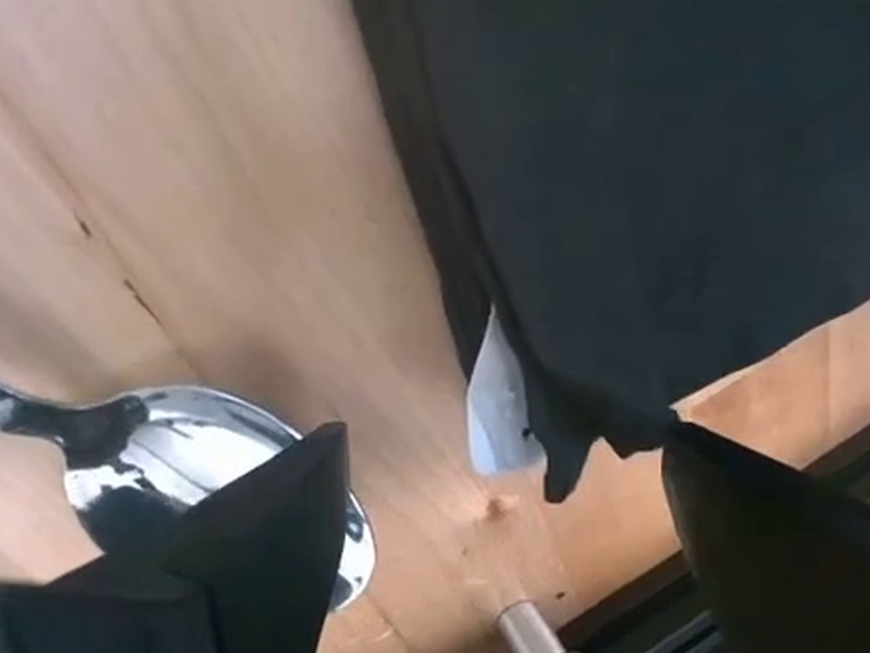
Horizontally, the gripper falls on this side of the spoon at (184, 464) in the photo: right
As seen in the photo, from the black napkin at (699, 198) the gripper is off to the left.
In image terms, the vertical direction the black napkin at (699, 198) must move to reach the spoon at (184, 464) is down.
